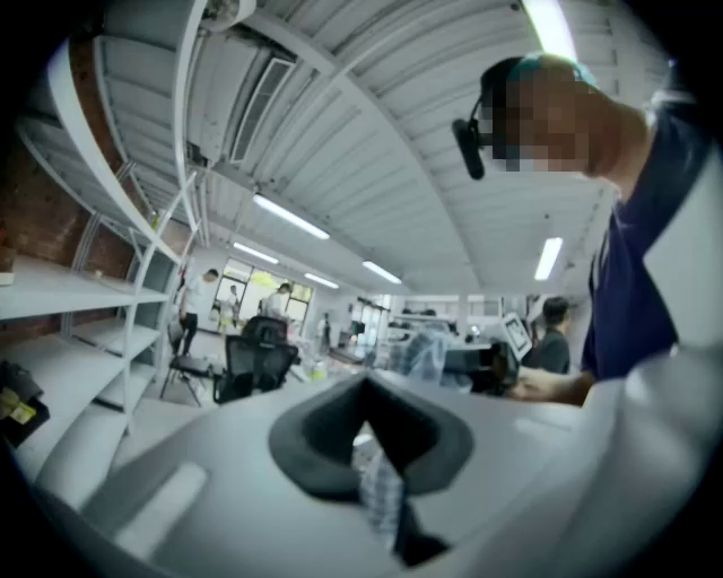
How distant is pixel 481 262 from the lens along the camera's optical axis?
2897 mm

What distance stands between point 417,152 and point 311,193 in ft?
4.968

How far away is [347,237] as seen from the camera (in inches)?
122.61

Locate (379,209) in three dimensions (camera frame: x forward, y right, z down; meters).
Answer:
(2.261, 0.236, -1.134)

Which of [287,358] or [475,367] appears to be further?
[287,358]

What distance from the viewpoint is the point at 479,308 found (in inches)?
146.84

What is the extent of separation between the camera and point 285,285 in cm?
303.6

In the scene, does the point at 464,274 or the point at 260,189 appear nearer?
the point at 260,189

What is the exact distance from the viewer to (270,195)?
2.068m

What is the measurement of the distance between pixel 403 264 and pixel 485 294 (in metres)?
2.176

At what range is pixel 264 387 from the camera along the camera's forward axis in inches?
39.90

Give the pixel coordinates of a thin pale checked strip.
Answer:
(379, 484)

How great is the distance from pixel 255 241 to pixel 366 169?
3138 mm

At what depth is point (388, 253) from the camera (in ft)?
11.400

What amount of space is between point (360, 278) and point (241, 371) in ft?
14.816

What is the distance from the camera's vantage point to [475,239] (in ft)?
7.715

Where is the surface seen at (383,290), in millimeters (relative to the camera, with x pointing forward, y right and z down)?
(4788, 602, 28)

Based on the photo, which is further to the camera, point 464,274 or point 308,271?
point 308,271
